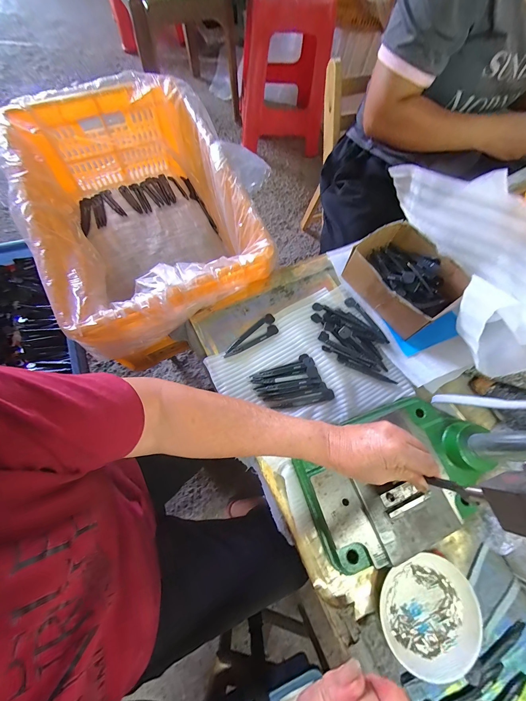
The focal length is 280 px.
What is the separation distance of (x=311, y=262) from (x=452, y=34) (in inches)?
15.95

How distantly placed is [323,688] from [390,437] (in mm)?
188

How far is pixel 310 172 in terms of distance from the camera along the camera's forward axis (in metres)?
1.210

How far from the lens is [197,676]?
0.679 m

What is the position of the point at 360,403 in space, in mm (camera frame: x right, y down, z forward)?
(147, 79, 416)

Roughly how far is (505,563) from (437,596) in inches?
4.31

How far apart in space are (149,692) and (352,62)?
2.112m

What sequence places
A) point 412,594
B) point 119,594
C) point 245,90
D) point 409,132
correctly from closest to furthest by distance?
point 119,594
point 412,594
point 409,132
point 245,90

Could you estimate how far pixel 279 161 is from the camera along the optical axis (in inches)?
48.98

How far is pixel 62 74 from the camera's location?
47.36 inches

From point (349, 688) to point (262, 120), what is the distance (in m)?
1.520

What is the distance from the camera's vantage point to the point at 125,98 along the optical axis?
526 millimetres

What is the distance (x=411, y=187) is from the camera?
455mm

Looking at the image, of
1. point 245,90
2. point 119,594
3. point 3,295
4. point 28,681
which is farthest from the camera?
point 245,90

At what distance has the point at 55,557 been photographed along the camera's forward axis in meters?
0.183

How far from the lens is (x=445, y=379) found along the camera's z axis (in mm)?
411

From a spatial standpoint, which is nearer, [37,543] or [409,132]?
[37,543]

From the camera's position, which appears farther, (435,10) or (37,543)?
(435,10)

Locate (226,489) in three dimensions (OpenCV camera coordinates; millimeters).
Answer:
(-110, 420, 833)

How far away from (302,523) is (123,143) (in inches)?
31.04

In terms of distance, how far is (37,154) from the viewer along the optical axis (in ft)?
1.612

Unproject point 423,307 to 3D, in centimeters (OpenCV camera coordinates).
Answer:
(24.6, -6.6, 42.3)

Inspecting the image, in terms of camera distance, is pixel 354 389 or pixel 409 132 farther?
pixel 409 132
